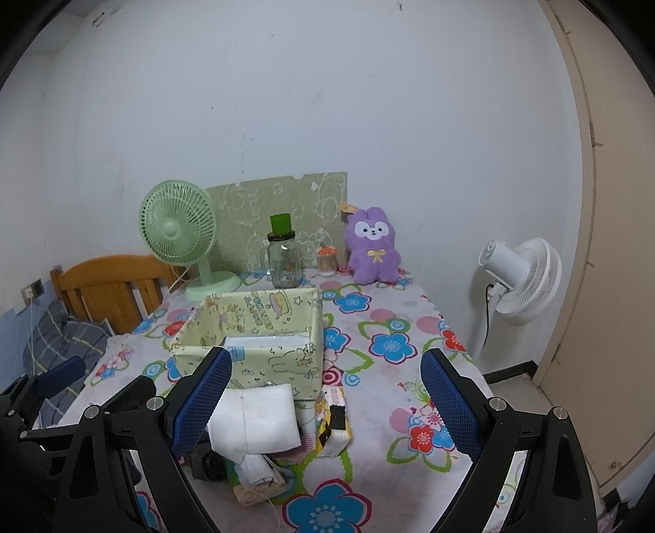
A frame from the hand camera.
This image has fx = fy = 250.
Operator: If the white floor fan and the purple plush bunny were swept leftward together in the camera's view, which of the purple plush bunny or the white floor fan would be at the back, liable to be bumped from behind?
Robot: the white floor fan
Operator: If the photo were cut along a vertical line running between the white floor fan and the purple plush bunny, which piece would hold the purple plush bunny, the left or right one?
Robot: left
